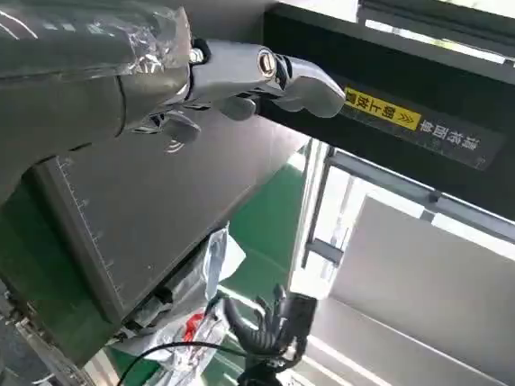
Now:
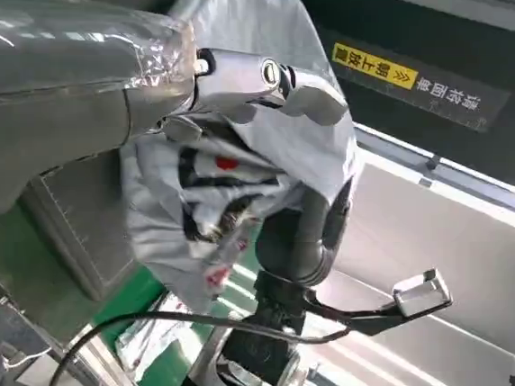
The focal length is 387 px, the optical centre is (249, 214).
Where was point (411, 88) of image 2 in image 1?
[414, 129]
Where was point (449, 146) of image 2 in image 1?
[450, 182]
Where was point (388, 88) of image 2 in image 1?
[394, 129]
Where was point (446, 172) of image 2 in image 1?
[448, 204]
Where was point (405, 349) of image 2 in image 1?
out of view
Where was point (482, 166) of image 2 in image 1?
[482, 202]
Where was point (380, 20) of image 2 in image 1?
[386, 68]
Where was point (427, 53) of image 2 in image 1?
[429, 98]
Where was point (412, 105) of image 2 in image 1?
[416, 144]
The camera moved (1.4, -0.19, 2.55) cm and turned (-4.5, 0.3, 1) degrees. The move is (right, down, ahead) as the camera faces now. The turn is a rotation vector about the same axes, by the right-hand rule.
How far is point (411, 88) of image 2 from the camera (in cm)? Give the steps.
Match in image 1: (414, 129)
Lens distortion: small
Without the rotation = (414, 129) rotated by (4.5, -0.3, -1) degrees = (413, 94)
Shift in y = 94 - 88 = 6 px, too small to triangulate
Depth: about 38.2 cm
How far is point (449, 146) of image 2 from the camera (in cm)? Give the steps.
Match in image 1: (450, 182)
Lens distortion: small
Without the rotation = (450, 182) rotated by (4.5, -0.3, -1) degrees = (449, 148)
Shift in y = 148 - 146 = 2 px, too small to triangulate
Depth: about 39.7 cm
